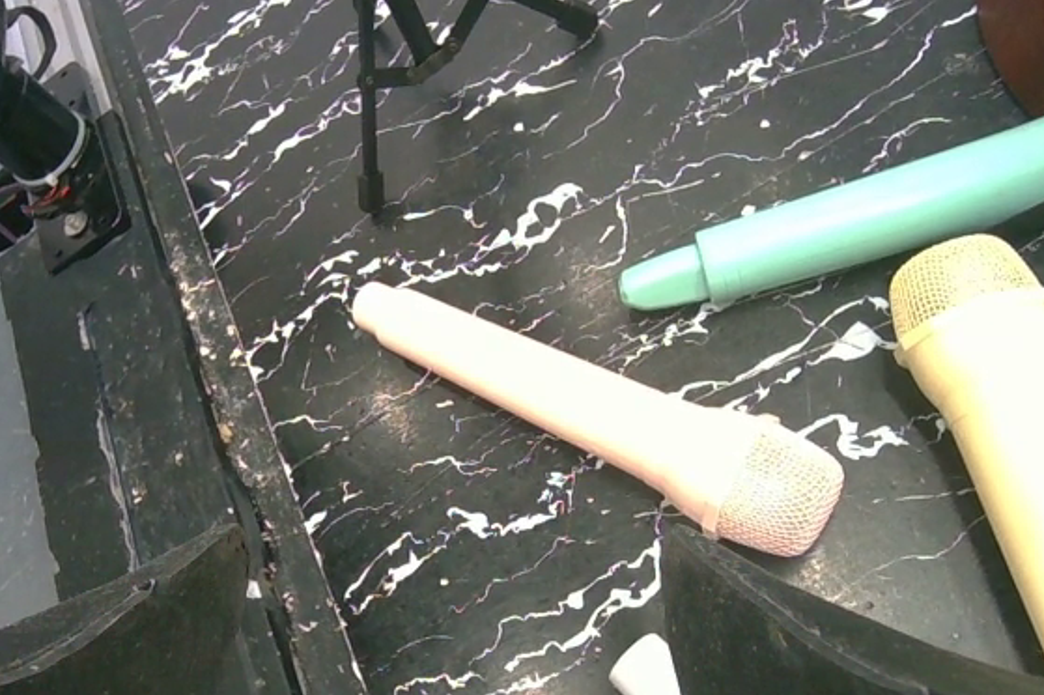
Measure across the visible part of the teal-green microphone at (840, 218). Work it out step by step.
True span: about 3.1 cm
Edges: (831, 189), (856, 264)
Span in pixels = sqrt((856 - 831)^2 + (264 - 189)^2) = 79 px
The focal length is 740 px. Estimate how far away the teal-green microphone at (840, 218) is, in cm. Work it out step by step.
Depth = focal length * true span / span in pixels = 740 * 3.1 / 79 = 29.0 cm
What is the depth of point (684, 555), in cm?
13.3
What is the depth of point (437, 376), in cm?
36.5
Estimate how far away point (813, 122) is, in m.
0.34
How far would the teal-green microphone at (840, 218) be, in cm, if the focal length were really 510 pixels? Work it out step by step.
Depth = focal length * true span / span in pixels = 510 * 3.1 / 79 = 20.0 cm
